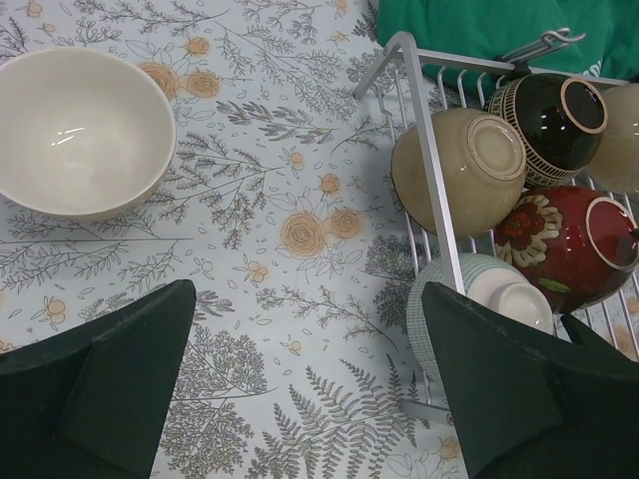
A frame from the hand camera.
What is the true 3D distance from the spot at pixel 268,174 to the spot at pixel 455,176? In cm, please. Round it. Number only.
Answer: 15
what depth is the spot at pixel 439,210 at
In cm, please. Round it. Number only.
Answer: 27
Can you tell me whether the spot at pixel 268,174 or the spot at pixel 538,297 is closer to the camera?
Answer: spot at pixel 538,297
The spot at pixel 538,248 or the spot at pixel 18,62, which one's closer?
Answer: spot at pixel 18,62
